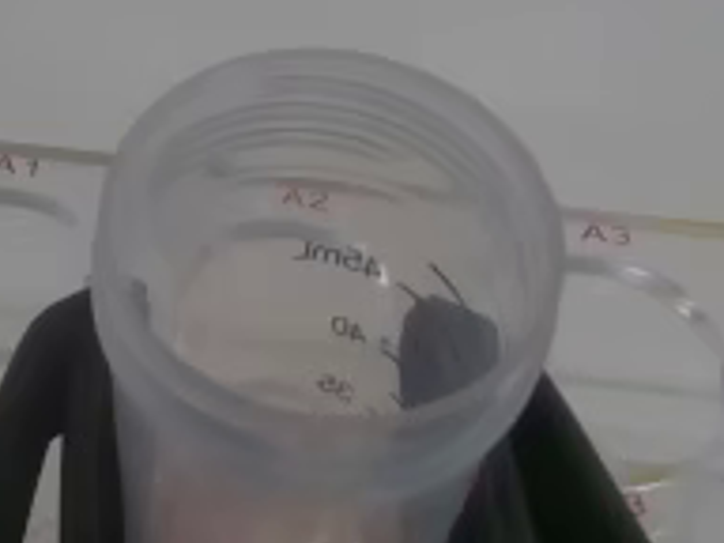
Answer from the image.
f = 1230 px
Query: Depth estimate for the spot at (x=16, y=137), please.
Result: 0.241 m
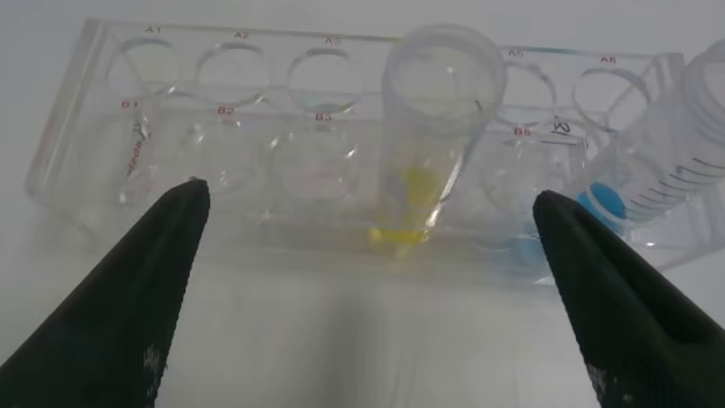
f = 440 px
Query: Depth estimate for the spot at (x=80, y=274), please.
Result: 0.202 m
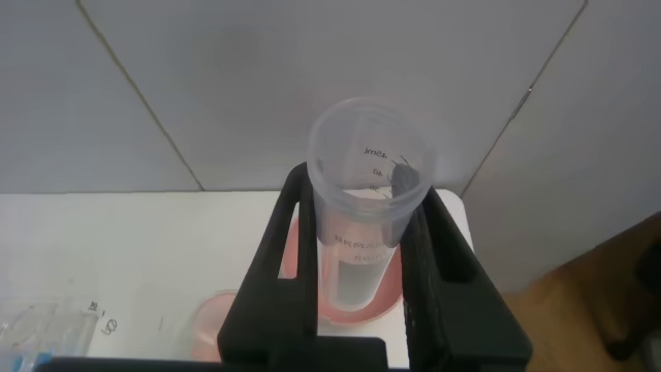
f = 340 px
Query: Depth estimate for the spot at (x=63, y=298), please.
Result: 0.430 m
